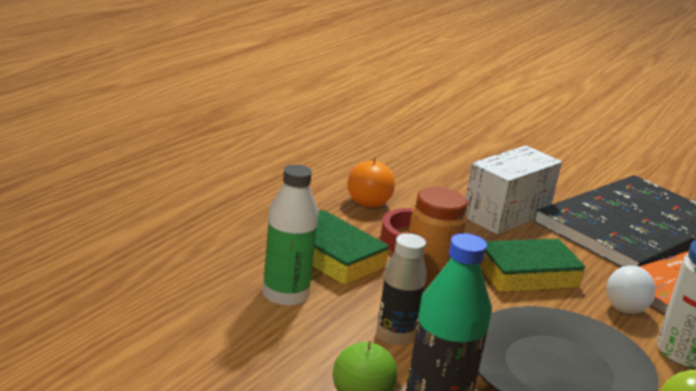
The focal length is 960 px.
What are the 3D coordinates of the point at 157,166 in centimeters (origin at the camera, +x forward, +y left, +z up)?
(135.1, 26.5, 4.0)

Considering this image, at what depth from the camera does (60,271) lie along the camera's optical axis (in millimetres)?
1074

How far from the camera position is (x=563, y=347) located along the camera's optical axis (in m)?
1.042

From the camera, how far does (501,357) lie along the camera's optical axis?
3.301 ft

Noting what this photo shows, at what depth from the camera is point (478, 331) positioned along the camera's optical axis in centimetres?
82.0

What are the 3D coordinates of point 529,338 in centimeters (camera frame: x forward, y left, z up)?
(105.1, -20.0, -15.7)

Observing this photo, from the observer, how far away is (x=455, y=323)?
0.811m

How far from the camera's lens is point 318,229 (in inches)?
45.96

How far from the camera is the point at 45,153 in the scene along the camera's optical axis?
1.347m

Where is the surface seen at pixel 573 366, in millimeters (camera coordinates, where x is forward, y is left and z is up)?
(1009, -240, -182)

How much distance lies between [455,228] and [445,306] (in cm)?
22.3

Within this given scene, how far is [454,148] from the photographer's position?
1.543m

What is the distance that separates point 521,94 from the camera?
1.829m

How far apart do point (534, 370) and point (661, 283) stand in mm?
279
